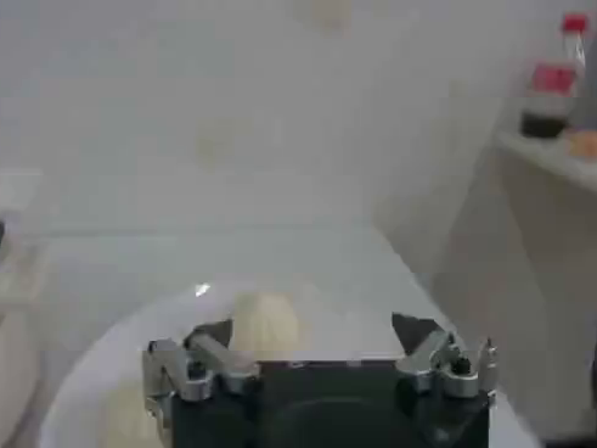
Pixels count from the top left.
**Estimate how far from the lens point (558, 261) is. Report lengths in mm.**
roughly 924 mm

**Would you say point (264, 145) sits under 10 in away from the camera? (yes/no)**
no

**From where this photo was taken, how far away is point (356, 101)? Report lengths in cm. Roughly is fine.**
roughly 67 cm

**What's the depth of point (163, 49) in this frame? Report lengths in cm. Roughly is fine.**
roughly 54 cm

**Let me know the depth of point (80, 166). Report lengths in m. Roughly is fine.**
roughly 0.57 m

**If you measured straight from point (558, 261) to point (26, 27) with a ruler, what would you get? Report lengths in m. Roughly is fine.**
roughly 1.09 m

